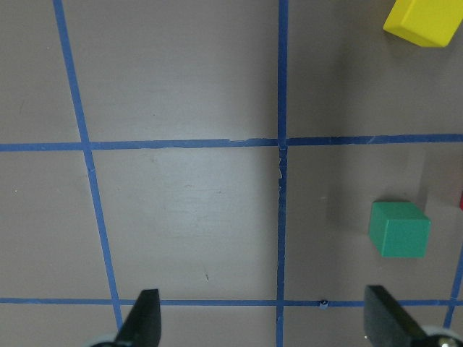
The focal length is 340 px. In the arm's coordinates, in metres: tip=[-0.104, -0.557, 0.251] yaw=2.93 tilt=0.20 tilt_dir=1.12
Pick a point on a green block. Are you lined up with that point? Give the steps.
Green block: pixel (399, 227)
Going straight down, the gripper lands at: (254, 157)
Error right in the image: about 0.162 m
Error up in the image: about -0.070 m
Image right, in the arm's axes = (cos(yaw), sin(yaw)) = (cos(2.93), sin(2.93)) = (-0.978, 0.210)
Image up, in the arm's axes = (-sin(yaw), cos(yaw)) = (-0.210, -0.978)
Move = error right * image right + error up * image up = 0.162 * (-0.978, 0.210) + (-0.070) * (-0.210, -0.978) = (-0.144, 0.102) m
New position = tip + move = (-0.104, -0.557) + (-0.144, 0.102) = (-0.248, -0.455) m
Length of the move = sqrt((-0.144)^2 + 0.102^2) = 0.176 m
Lined up (within 0.02 m)? 0.176 >= 0.02, so no
